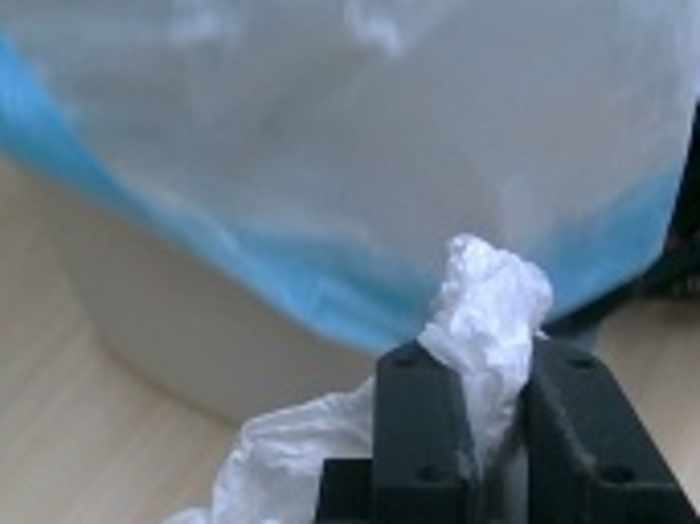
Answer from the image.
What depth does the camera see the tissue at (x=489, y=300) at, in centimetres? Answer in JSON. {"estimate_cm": 11.8}
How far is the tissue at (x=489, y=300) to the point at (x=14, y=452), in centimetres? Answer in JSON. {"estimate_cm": 27.8}
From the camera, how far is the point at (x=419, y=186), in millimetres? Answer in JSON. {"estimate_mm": 193}
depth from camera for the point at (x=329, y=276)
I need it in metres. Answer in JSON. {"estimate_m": 0.217}
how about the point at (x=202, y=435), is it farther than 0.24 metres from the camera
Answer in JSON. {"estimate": true}
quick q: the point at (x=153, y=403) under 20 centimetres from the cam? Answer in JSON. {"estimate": false}
